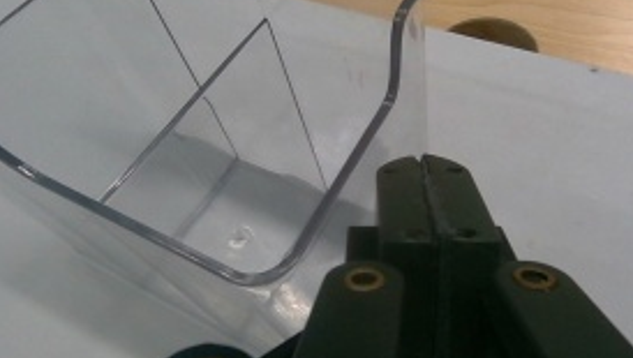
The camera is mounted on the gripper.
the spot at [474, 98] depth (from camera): 19.8 cm
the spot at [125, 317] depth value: 17.6 cm
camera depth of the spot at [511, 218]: 16.5 cm
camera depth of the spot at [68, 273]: 19.2 cm
